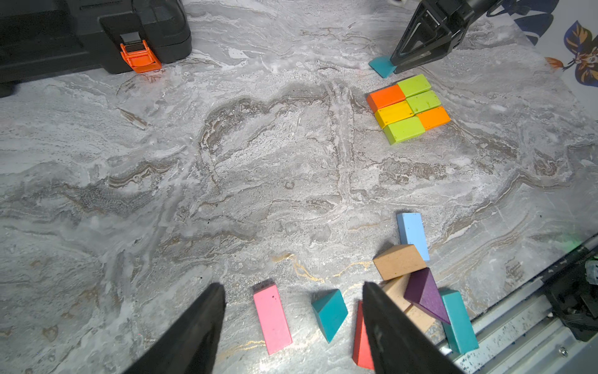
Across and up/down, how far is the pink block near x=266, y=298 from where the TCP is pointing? Centering the claw on the pink block near x=266, y=298 means moving it 0.033 m left and 0.142 m down.
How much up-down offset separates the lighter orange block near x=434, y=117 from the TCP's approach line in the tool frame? To line the gripper up with the lighter orange block near x=434, y=117 in its own frame, it must move 0.013 m up.
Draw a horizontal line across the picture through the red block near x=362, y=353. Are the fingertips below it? No.
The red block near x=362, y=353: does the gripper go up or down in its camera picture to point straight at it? To point straight at the red block near x=362, y=353, the robot's hand shifts in its camera picture down.
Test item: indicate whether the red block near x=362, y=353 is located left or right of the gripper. In the photo, the red block near x=362, y=353 is found to the right of the gripper.
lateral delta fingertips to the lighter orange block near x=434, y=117 The sideways correction needed to align the end effector with the lighter orange block near x=434, y=117 is 0.236 m right.
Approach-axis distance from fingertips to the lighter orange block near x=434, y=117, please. Depth-wise, along the approach, the lighter orange block near x=434, y=117 lies in front of the fingers by 0.292 m.
